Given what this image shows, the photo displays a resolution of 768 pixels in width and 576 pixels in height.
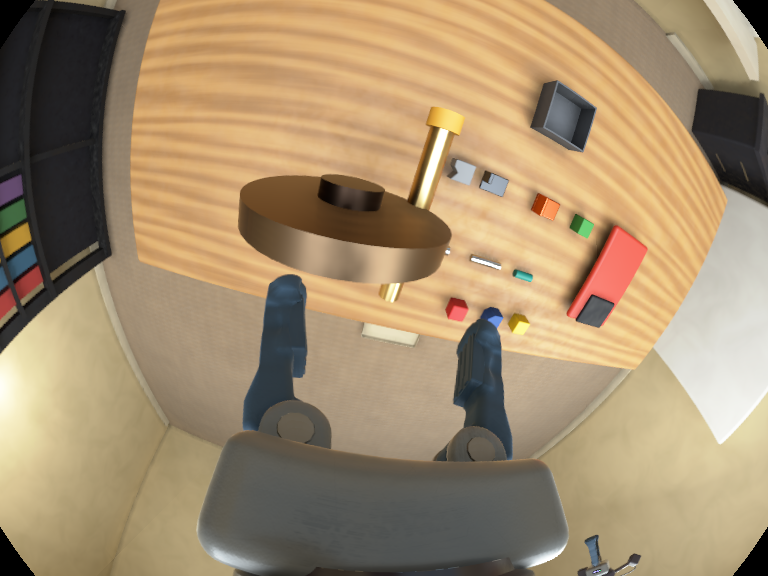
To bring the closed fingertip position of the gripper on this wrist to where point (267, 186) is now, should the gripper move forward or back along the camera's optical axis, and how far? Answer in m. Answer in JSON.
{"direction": "forward", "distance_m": 0.126}

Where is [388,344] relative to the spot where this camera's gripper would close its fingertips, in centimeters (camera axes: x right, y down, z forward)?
(2.8, 35.9, 164.7)

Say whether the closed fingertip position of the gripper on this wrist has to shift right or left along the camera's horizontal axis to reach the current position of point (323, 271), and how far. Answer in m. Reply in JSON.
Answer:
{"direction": "left", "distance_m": 0.044}

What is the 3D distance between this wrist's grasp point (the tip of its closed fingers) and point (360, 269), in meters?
0.074

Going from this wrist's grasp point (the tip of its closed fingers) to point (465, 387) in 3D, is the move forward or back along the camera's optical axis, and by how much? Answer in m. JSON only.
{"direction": "back", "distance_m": 0.031}

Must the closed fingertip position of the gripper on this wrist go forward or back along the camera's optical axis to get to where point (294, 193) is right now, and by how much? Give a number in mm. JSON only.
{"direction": "forward", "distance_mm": 123}

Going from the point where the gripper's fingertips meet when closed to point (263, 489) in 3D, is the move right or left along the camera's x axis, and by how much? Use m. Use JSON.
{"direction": "left", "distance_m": 0.020}

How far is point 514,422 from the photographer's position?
7.731 ft

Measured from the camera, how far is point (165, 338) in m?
1.848

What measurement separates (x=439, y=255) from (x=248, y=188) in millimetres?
192

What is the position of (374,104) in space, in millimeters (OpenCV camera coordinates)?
(-18, -340, 427)

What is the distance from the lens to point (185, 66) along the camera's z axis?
34.3 cm

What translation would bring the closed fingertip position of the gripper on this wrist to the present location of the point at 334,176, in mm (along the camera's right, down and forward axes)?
(-53, -128, 140)

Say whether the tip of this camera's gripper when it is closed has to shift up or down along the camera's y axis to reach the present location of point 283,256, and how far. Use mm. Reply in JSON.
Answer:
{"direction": "up", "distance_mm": 36}

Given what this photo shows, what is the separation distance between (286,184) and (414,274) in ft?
0.572

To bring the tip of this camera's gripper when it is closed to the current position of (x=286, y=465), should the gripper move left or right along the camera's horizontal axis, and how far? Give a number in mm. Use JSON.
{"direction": "left", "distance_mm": 18}

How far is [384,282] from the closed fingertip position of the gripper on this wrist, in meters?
0.083

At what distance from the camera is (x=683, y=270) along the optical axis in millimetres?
572

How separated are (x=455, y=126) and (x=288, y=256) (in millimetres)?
240

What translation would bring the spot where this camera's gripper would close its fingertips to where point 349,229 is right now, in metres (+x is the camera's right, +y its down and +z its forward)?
(-0.027, -0.056, 0.075)
